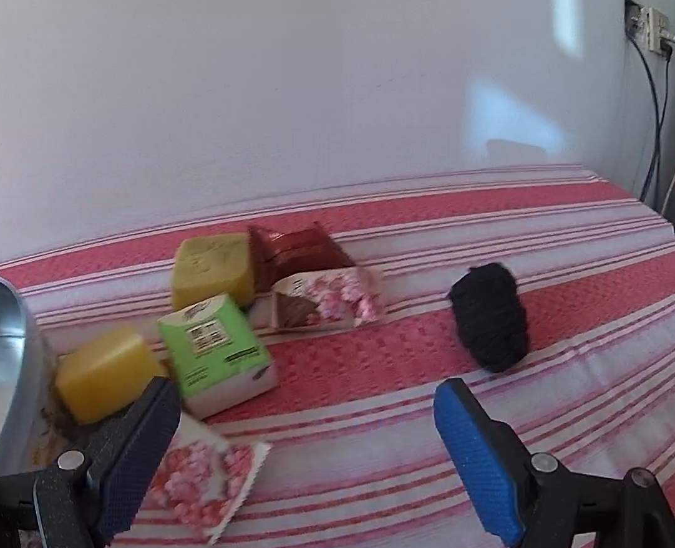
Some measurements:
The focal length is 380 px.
(1) Depth-wise, the dark red packet at (x=301, y=248) or pixel (x=531, y=437): which comes first?
Solution: Comparing the dark red packet at (x=301, y=248) with pixel (x=531, y=437), the nearer to the camera is pixel (x=531, y=437).
(2) Depth-wise, the black yarn ball at (x=488, y=322) or pixel (x=437, y=38): which comes first?
Solution: Comparing the black yarn ball at (x=488, y=322) with pixel (x=437, y=38), the nearer to the camera is the black yarn ball at (x=488, y=322).
(3) Depth-wise, pixel (x=386, y=176) or the pink flowered packet at (x=208, y=472): which comes first?
Solution: Comparing pixel (x=386, y=176) with the pink flowered packet at (x=208, y=472), the nearer to the camera is the pink flowered packet at (x=208, y=472).
